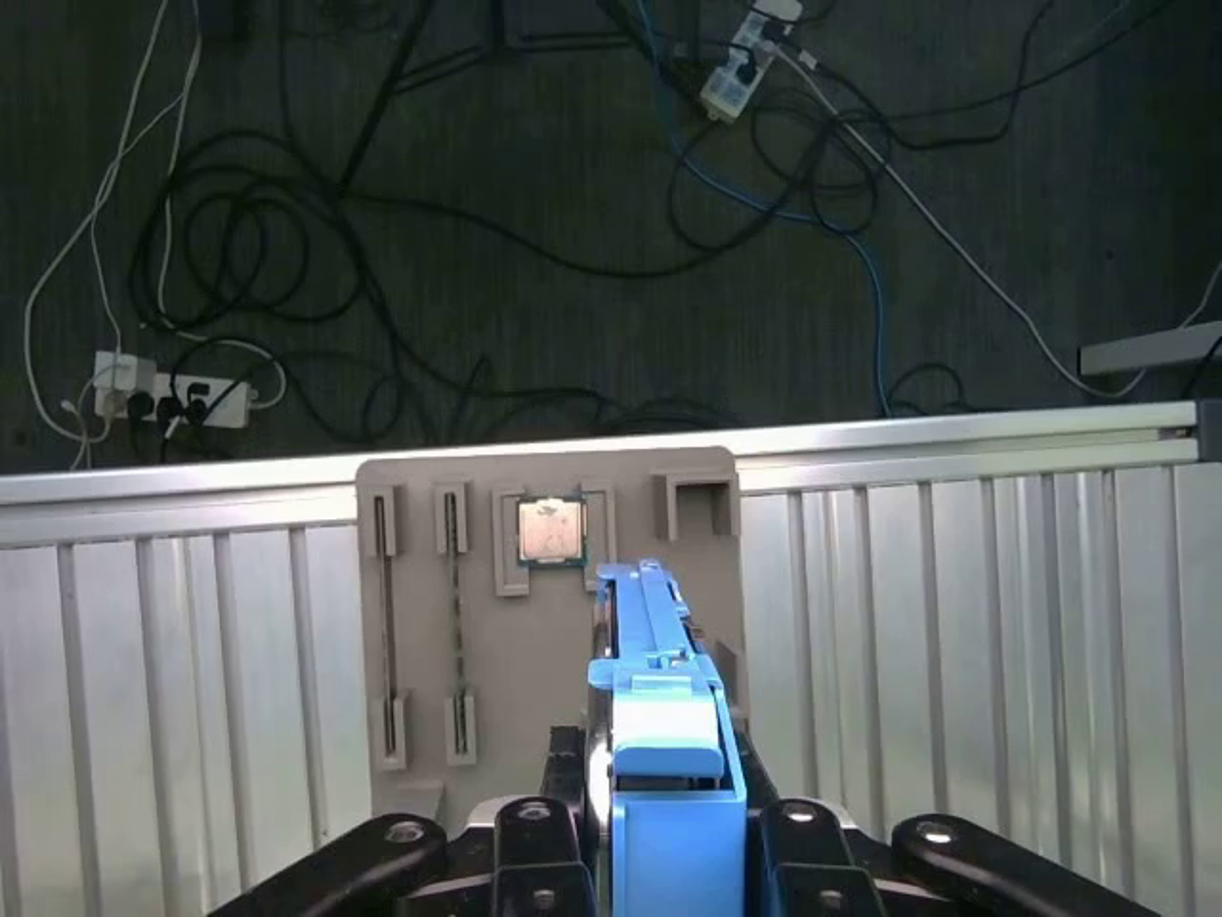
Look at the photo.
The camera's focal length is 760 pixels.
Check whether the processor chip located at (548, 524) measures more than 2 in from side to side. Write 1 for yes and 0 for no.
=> 0
